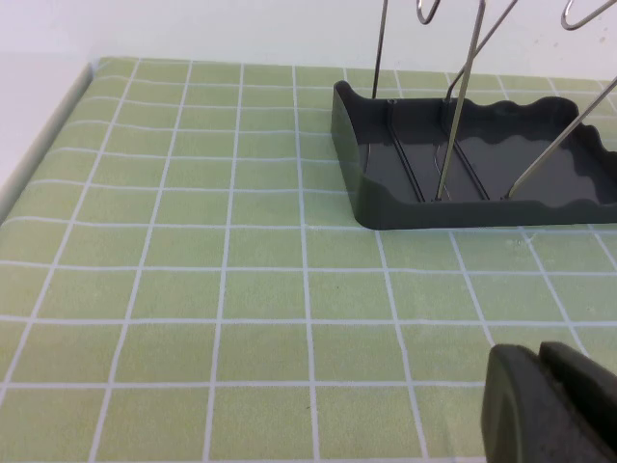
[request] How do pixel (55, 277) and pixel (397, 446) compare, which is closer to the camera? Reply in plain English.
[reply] Going with pixel (397, 446).
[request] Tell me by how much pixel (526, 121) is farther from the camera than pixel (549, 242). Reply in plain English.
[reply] 13.3 cm, approximately.
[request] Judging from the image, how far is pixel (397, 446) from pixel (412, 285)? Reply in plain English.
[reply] They're about 10.9 cm apart.
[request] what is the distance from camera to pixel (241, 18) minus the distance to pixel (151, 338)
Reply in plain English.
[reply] Estimated 25.0 cm.
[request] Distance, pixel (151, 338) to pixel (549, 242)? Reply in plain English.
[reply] The distance is about 26.1 cm.
